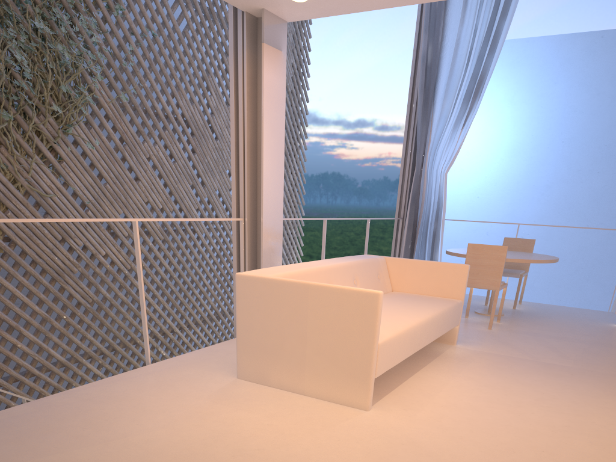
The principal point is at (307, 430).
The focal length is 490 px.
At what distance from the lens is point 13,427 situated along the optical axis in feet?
4.18

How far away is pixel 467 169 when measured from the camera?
8716 mm

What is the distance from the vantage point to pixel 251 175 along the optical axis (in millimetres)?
1997

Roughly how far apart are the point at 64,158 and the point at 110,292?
2.79ft

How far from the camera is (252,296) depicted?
1.55m

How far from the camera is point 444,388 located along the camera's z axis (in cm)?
170

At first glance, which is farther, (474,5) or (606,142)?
(606,142)

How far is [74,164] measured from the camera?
9.64 feet

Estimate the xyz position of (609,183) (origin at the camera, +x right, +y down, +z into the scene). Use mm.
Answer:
(4734, -3872, 7783)

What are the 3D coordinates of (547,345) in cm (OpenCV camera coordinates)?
(112, -40, 232)

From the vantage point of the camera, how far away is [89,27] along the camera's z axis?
2.84 m

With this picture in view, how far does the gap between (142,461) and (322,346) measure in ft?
2.07

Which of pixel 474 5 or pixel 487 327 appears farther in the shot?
pixel 474 5

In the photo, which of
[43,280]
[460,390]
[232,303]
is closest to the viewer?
[460,390]

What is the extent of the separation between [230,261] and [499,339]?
118 inches

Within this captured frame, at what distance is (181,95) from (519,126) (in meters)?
6.80

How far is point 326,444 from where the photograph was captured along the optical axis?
4.15 ft

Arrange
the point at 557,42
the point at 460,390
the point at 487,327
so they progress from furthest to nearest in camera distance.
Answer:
the point at 557,42 > the point at 487,327 > the point at 460,390

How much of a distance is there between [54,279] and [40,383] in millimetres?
1892

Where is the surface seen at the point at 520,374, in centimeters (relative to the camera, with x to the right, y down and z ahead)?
(81, -21, 188)

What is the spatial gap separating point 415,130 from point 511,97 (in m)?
6.40

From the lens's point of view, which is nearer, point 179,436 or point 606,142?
point 179,436

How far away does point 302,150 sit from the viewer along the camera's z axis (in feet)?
17.9
